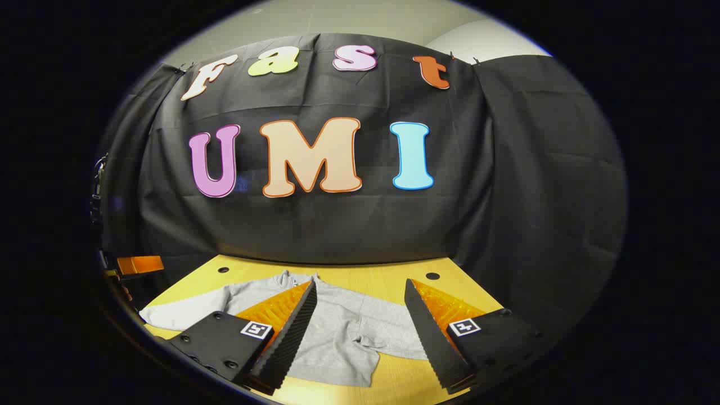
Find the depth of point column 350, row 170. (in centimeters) 66.1 cm
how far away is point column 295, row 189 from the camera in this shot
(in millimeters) 635 mm
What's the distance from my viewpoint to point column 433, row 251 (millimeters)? 779 mm
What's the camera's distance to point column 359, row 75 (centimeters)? 60.7 cm
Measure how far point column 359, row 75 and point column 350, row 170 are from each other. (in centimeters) 52.8 cm
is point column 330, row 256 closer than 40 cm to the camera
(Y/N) N
